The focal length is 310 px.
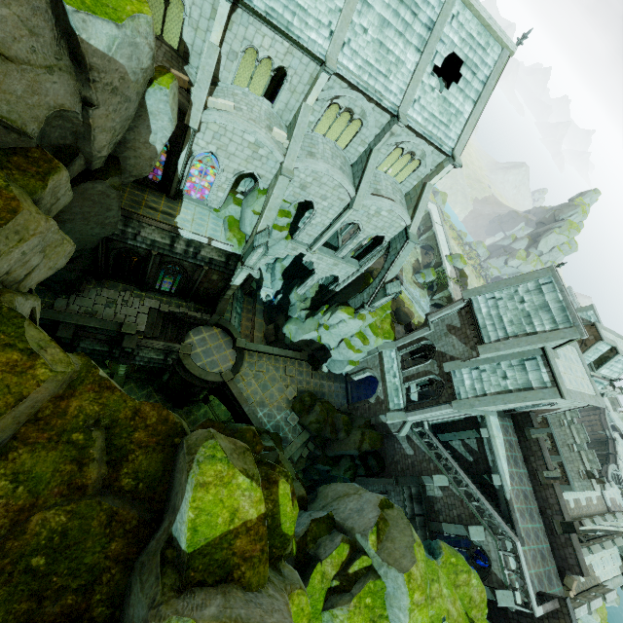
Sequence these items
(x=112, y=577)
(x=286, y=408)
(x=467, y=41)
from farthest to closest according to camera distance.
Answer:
(x=286, y=408) → (x=467, y=41) → (x=112, y=577)

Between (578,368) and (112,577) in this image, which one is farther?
(578,368)

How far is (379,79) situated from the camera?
19781mm

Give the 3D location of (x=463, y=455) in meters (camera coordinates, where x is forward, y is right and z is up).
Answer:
(26.22, 12.82, -12.09)

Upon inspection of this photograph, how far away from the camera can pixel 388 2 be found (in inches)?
719

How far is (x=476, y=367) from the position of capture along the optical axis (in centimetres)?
2428

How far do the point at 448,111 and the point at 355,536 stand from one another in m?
27.2

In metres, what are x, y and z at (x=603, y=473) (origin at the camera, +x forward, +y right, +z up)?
(51.53, 48.23, -26.81)

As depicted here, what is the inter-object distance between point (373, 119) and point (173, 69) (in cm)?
1261

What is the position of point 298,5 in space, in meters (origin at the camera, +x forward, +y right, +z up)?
(16.80, -0.71, 16.51)

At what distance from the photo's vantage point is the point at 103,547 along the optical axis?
816cm

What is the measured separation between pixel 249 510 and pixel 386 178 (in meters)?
24.7

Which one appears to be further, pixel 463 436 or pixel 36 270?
pixel 463 436

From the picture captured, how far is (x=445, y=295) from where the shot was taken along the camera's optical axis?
57625 millimetres

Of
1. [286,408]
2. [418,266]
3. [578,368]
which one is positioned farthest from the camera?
[418,266]

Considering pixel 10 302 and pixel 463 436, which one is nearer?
pixel 10 302

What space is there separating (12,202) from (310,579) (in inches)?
682

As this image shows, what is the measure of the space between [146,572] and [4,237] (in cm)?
1023

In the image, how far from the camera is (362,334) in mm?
30406

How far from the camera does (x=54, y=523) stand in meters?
7.93

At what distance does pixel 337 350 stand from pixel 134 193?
848 inches

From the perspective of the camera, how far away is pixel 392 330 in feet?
108

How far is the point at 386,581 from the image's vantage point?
13.1 metres
